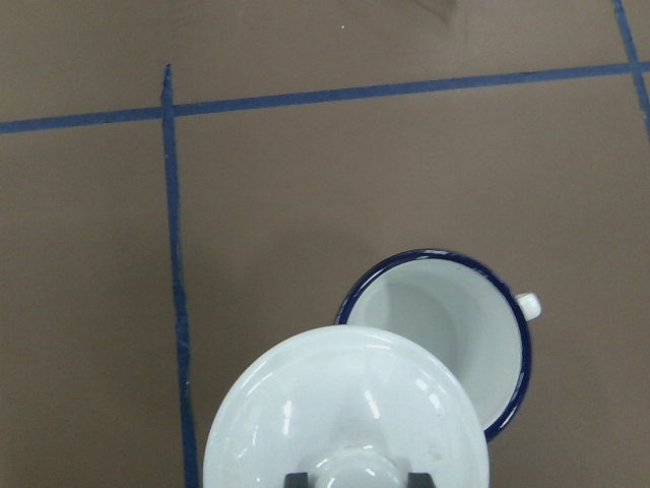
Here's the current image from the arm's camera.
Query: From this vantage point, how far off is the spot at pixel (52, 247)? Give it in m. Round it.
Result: Estimated at 0.35 m.
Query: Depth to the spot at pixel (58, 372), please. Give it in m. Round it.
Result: 0.34 m.
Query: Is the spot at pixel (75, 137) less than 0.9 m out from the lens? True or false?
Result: true
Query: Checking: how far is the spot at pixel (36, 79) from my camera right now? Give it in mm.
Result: The depth is 373 mm.
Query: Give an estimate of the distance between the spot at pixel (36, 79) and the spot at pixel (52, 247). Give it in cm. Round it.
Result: Around 14 cm.
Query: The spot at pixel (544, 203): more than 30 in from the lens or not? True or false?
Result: false
